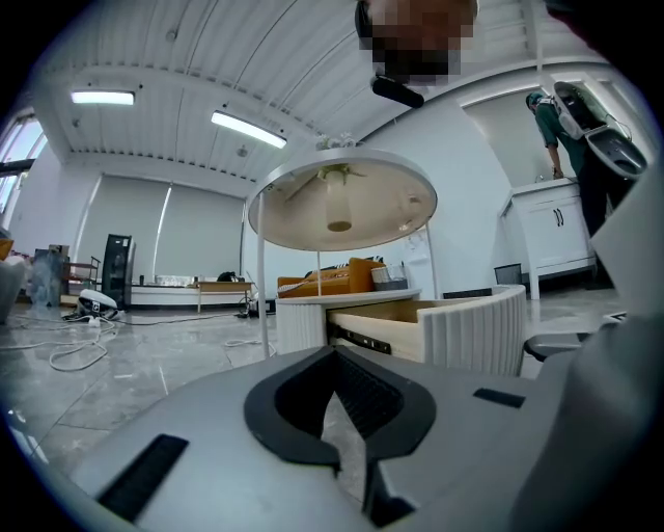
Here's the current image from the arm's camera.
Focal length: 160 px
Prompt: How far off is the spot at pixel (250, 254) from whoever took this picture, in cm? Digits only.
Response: 306.1

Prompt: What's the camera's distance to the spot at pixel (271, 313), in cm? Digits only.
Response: 164.1

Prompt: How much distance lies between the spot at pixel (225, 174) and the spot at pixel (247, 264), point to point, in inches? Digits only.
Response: 81.9

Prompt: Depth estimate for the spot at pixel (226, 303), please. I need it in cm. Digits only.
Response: 254.0

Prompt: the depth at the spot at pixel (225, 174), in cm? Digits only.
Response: 274.2

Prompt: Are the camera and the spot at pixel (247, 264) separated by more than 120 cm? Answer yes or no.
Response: Yes

